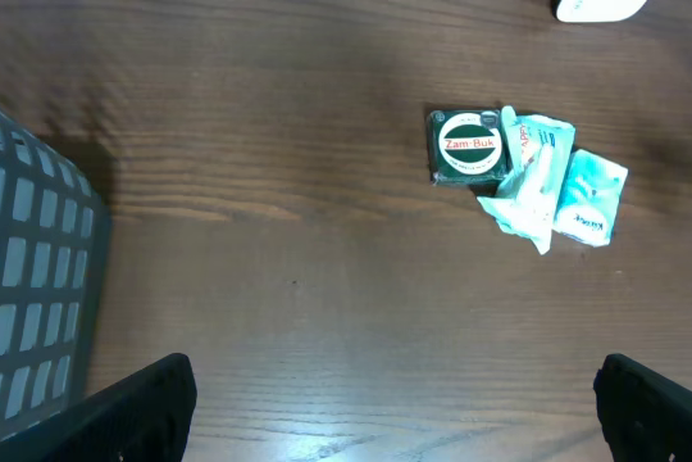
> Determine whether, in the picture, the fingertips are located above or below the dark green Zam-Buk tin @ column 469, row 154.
below
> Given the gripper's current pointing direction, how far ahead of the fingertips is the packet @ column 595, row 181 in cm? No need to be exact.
28 cm
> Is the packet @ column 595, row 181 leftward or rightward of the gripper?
right
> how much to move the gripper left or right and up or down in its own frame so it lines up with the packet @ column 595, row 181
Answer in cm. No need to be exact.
right: 18 cm / down: 5 cm
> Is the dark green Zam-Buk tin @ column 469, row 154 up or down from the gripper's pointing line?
down
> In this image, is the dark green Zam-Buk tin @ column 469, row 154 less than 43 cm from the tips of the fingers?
yes
